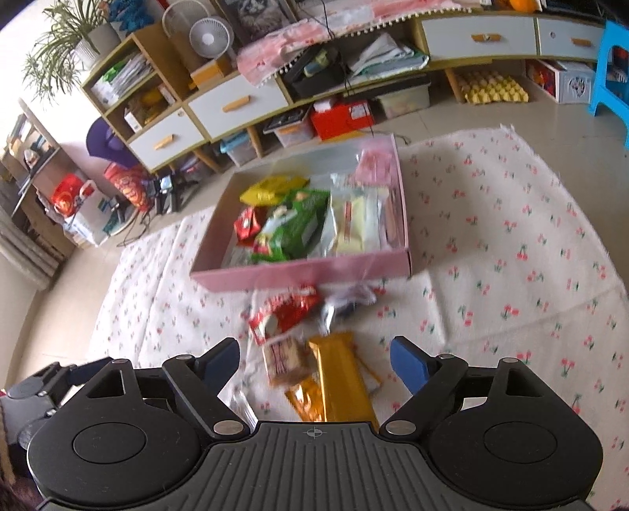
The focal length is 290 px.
Suppose the image is mirrored top-to-bottom; is the gold bar wrapper at [346, 398] then positioned lower in it than the red packet at [282, 311]? Answer: no
A tally swapped the sizes of the two items. Which item, the red packet at [282, 311] or the pink box at [315, 164], did it record as the small one? Answer: the pink box
Which would take fewer copies to span the length of a table: the red packet at [282, 311] or the pink box at [315, 164]? Answer: the pink box
